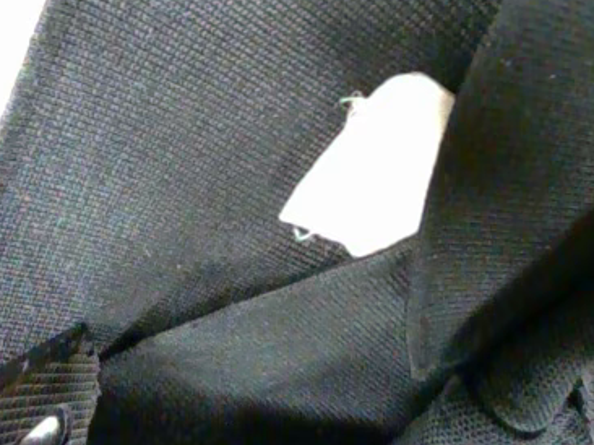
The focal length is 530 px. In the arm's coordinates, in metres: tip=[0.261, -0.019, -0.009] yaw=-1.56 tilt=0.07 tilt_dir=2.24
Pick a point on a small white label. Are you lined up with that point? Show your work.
Small white label: at (374, 181)
Going straight down, the gripper lands at: (338, 331)
Error right in the image ≈ 0.005 m
Error up in the image ≈ 0.033 m
Image right, in the arm's axes = (cos(yaw), sin(yaw)) = (cos(-1.56), sin(-1.56)) = (0.011, -1.000)
Image up, in the arm's axes = (-sin(yaw), cos(yaw)) = (1.000, 0.011)
Move = error right × image right + error up × image up = 0.005 × (0.011, -1.000) + 0.033 × (1.000, 0.011) = (0.033, -0.005) m
New position = tip + move = (0.261, -0.019) + (0.033, -0.005) = (0.294, -0.024) m
Length of the move = √(0.033² + (-0.005)²) = 0.033 m
Lined up (within 0.02 m)? 0.033 ≥ 0.02, so no
